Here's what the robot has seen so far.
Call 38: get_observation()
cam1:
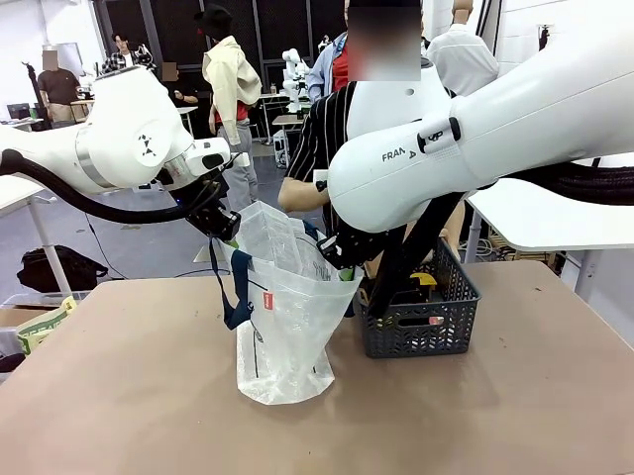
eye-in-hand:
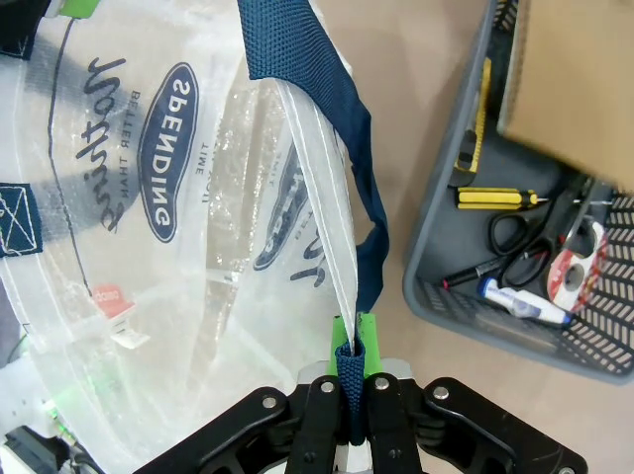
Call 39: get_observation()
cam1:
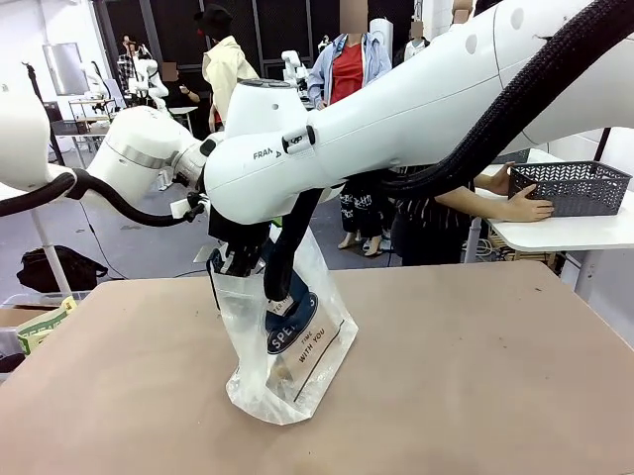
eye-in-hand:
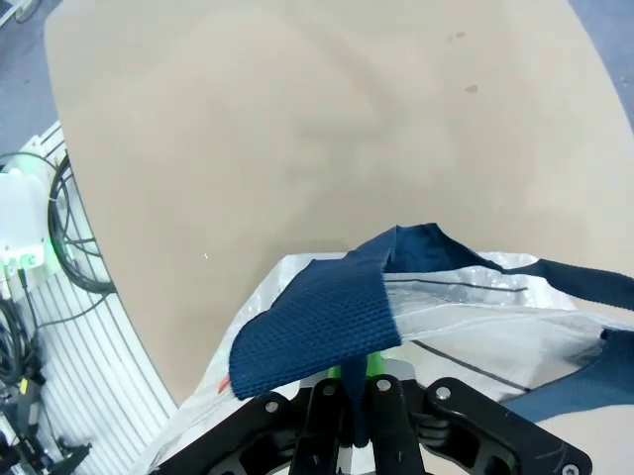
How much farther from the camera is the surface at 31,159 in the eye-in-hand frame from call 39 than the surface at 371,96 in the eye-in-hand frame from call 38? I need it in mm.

138

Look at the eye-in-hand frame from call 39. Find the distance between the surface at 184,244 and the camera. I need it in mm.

330

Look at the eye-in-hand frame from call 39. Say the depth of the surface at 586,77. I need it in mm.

285

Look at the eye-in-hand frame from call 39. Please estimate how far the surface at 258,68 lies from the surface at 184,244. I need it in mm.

183

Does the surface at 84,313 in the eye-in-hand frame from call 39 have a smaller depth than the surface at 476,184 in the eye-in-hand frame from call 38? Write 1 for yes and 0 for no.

0

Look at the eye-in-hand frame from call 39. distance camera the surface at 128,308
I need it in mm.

341

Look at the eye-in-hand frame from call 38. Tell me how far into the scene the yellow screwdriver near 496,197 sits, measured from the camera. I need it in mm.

303

